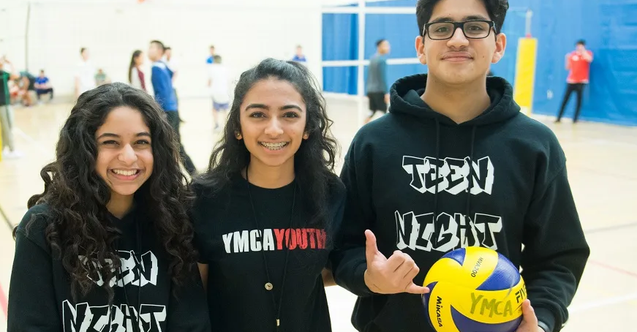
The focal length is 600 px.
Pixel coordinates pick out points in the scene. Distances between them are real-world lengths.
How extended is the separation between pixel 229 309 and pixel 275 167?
470 millimetres

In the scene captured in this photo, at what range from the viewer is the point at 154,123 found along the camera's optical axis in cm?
190

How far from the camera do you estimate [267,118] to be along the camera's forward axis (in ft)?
6.16

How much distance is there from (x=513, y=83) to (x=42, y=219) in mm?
14615

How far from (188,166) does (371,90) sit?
9524 millimetres

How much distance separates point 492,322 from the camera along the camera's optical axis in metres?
1.61

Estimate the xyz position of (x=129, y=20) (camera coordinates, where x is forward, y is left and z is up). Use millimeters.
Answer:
(18956, 5983, 4580)

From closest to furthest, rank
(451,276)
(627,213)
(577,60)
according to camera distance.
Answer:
(451,276) < (627,213) < (577,60)

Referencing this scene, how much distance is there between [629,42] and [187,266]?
14.3m

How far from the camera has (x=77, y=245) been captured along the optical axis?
167 cm

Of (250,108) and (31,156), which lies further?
(31,156)

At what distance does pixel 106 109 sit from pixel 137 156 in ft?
0.56

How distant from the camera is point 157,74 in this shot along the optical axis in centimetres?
844

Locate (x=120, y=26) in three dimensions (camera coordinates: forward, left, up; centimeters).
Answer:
(1910, 631, 443)

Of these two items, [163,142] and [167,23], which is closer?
[163,142]

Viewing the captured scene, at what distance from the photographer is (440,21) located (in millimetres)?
1803

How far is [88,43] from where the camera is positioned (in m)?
18.8

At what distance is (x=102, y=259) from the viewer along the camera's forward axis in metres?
1.71

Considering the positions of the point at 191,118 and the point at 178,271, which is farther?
the point at 191,118

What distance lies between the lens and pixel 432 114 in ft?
6.09

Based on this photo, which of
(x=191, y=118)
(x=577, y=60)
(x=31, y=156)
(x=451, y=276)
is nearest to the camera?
(x=451, y=276)

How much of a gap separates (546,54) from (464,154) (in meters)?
15.2

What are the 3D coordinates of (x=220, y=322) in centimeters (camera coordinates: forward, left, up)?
(188, 31, -49)
